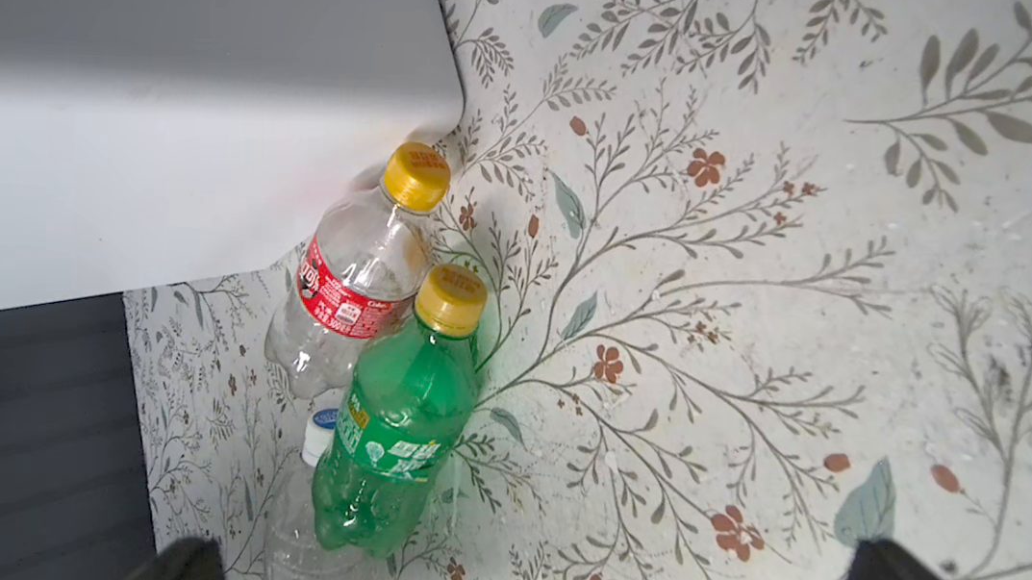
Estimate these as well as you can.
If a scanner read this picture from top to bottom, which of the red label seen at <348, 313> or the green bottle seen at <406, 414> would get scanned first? The red label
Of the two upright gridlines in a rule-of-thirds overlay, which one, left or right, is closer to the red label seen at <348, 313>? Left
